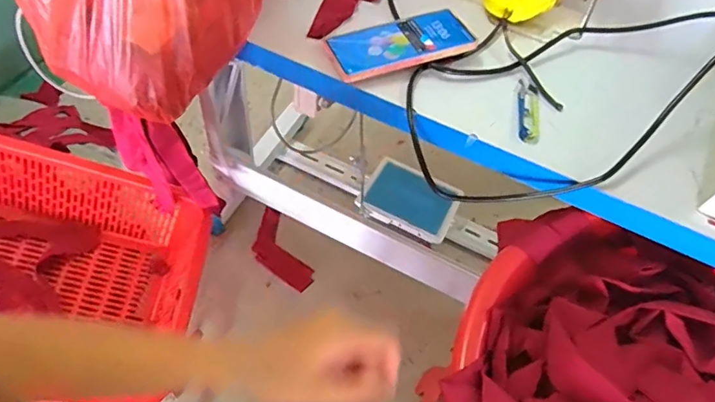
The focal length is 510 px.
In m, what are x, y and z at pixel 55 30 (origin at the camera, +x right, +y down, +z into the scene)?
(-0.321, -0.182, 0.529)

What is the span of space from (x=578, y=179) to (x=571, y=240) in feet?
0.358

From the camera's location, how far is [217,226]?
48.47 inches

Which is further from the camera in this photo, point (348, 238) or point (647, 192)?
point (348, 238)

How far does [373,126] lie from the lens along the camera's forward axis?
4.677 ft

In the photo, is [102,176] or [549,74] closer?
[549,74]

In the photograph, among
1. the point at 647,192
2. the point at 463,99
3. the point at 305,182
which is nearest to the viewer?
the point at 647,192

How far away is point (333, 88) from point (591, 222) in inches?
13.22

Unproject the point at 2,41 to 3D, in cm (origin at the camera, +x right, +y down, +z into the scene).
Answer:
(-96.8, -43.7, 135.3)

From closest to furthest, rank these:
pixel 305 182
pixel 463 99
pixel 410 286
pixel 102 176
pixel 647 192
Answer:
pixel 647 192 → pixel 463 99 → pixel 102 176 → pixel 410 286 → pixel 305 182

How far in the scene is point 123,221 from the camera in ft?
3.775

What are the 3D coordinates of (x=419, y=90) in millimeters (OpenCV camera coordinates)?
(69, -125, 576)

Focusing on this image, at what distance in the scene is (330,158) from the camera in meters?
1.385

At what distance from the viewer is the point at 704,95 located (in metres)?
0.606

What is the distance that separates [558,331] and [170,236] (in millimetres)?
926

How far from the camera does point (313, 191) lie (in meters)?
1.397

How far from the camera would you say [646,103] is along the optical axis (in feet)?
1.882

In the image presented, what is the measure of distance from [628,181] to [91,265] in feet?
3.500

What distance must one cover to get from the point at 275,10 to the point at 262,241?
0.742 metres

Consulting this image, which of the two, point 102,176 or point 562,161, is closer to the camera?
point 562,161

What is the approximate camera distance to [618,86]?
0.593 m

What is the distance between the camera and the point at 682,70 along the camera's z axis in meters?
0.595

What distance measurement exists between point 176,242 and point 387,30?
813 mm
